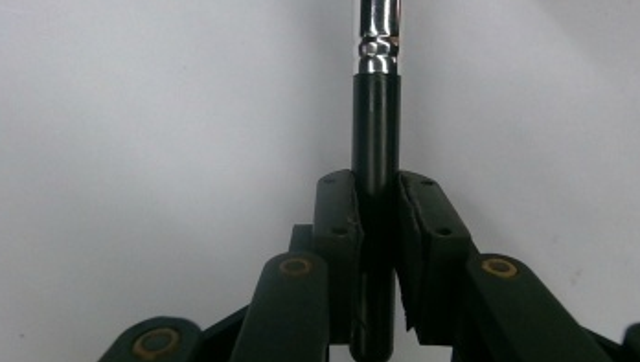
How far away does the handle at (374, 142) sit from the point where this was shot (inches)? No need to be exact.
About 3 in
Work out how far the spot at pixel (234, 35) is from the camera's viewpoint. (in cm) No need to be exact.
About 13 cm
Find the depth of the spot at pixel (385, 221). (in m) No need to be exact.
About 0.09 m
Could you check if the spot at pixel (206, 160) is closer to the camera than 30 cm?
Yep
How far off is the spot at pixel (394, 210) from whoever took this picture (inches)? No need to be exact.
About 3 in
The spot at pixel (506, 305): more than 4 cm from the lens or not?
Yep
